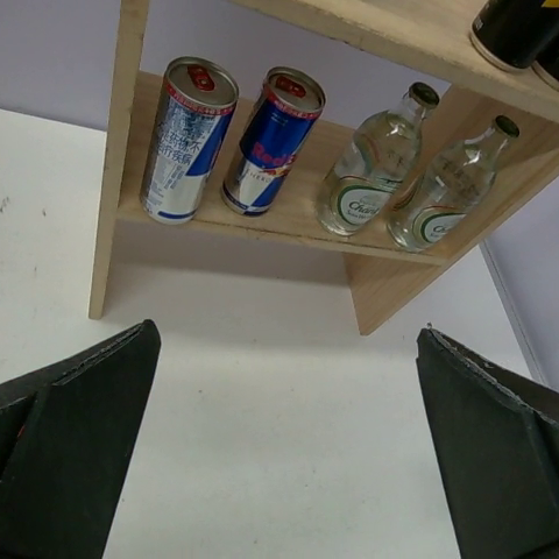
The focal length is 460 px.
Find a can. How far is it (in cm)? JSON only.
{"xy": [198, 98], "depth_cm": 30.4}
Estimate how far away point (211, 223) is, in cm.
42.9
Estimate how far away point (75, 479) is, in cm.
9.8
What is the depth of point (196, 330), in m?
0.60
